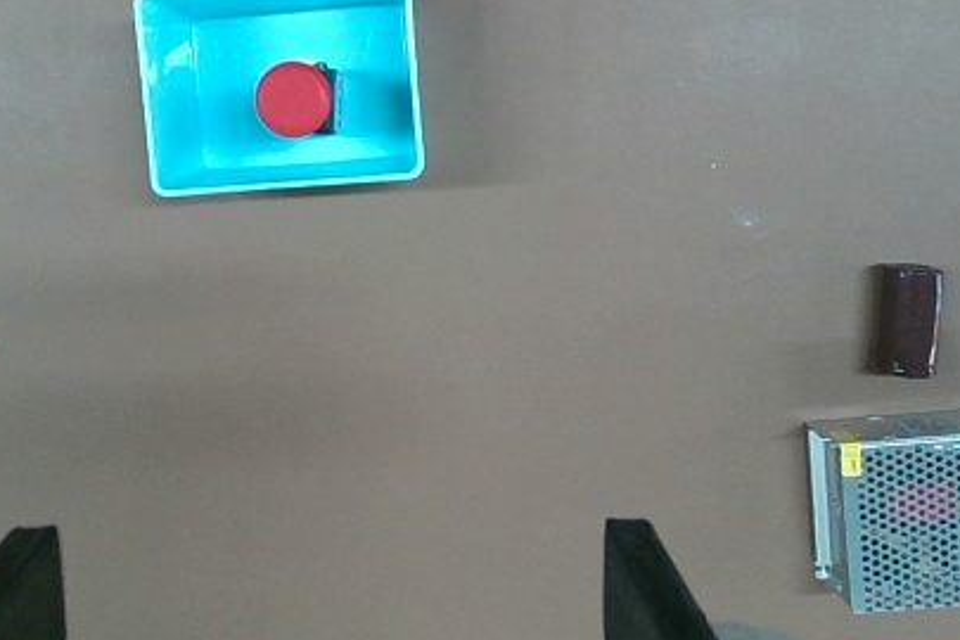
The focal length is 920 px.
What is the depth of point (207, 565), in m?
0.574
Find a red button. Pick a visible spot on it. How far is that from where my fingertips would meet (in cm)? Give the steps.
Where the fingertips would meet: at (338, 545), depth ≈ 16.4 cm
Red button: at (297, 93), depth ≈ 46.4 cm
Forward = object depth - fingertip depth = 46.4 - 16.4 = 30.0 cm
Right of the fingertips ≈ -3.9 cm
Down from the fingertips ≈ -11.5 cm
Distance = √(forward² + right² + down²) = √(30.0² + (-3.9)² + (-11.5)²) = 32.4 cm
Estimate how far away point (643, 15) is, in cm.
52.5
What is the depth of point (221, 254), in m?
0.556
